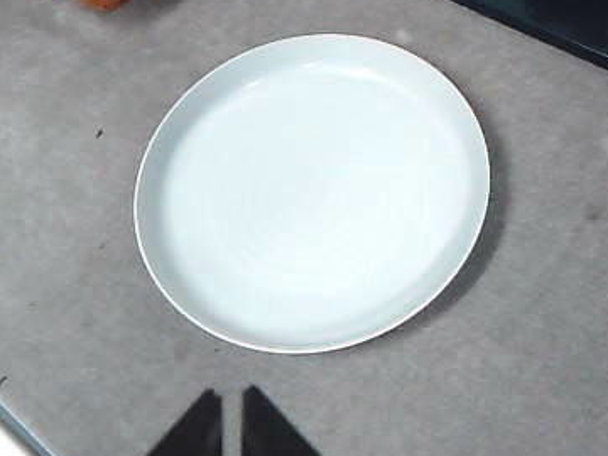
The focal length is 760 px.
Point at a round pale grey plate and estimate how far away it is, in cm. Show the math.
Location: (311, 188)
Opposite edges: (134, 194), (490, 194)
Span in pixels = 490 - 134 = 356 px
Actual span ≈ 18.6 cm
Depth = focal length × actual span / span in pixels = 760 × 18.6 / 356 = 39.7 cm
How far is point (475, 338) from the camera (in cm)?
35.8
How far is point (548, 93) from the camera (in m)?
0.400
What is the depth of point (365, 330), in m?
0.360
